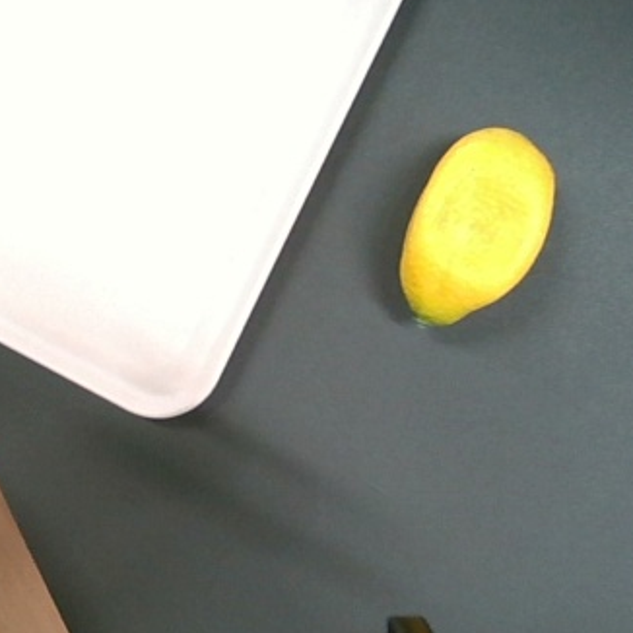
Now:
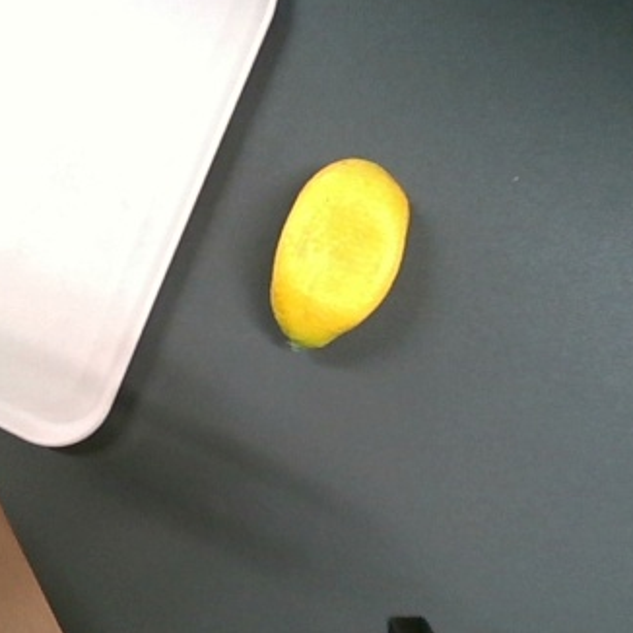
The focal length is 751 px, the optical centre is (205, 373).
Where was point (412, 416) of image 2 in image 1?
[535, 400]
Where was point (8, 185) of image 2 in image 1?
[120, 145]
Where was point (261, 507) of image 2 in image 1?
[368, 489]
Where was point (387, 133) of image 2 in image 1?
[527, 102]
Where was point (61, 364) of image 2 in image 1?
[166, 333]
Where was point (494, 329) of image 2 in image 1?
[628, 312]
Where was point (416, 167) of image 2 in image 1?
[556, 140]
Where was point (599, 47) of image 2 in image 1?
out of view
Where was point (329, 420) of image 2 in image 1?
[446, 401]
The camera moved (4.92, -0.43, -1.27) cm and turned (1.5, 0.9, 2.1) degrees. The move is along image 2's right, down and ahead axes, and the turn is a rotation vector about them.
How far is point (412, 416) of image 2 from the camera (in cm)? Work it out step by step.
Match in image 1: (535, 400)
Lens distortion: small
Without the rotation = (535, 400) rotated by (-1.5, -0.9, -2.1) degrees = (522, 408)
Shift in x = 522 - 412 = 110 px
Pixels from centre = 522 - 205 = 317 px
Depth = (focal length × move right - pixels from centre × move ahead) / shift = (751 × 4.92 - 317 × (-1.27)) / 110 = (3694.92 - (-402.59)) / 110 = 4097.51 / 110 = 37.3 cm
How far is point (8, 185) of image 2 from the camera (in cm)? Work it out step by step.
Match in image 1: (120, 145)
Lens distortion: small
Without the rotation = (120, 145) rotated by (-1.5, -0.9, -2.1) degrees = (101, 169)
Shift in x = 101 - 8 = 93 px
Pixels from centre = 101 - 205 = -104 px
Depth = (focal length × move right - pixels from centre × move ahead) / shift = (751 × 4.92 - (-104) × (-1.27)) / 93 = (3694.92 - 132.08) / 93 = 3562.84 / 93 = 38.3 cm
